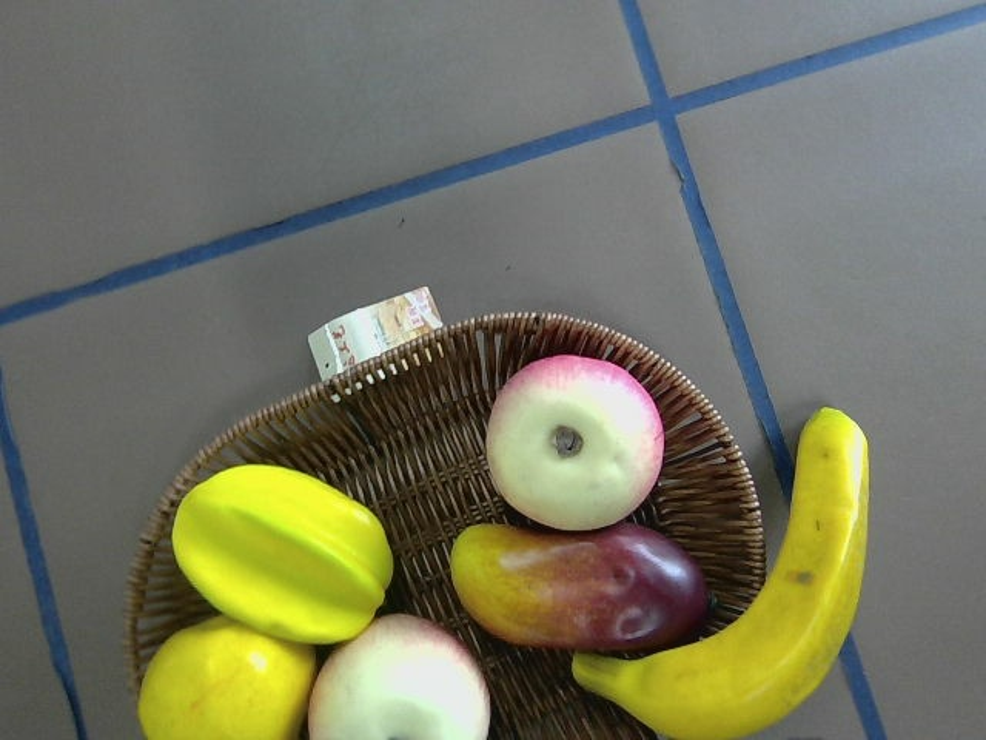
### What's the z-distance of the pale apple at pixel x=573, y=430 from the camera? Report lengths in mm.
Its depth is about 305 millimetres.

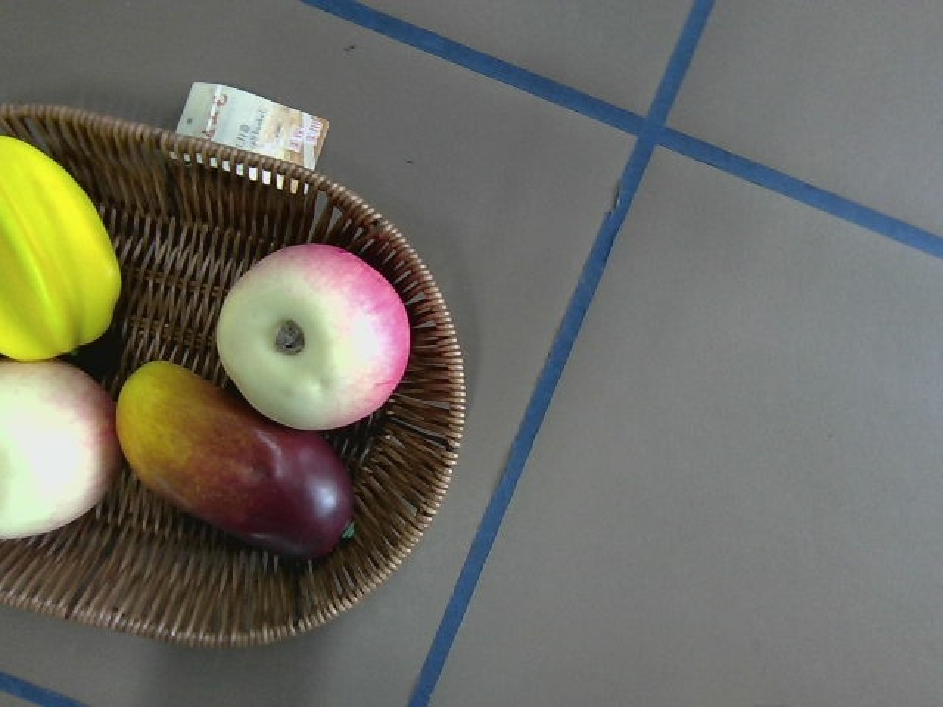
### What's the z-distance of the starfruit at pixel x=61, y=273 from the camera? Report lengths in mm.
Its depth is about 293 millimetres.

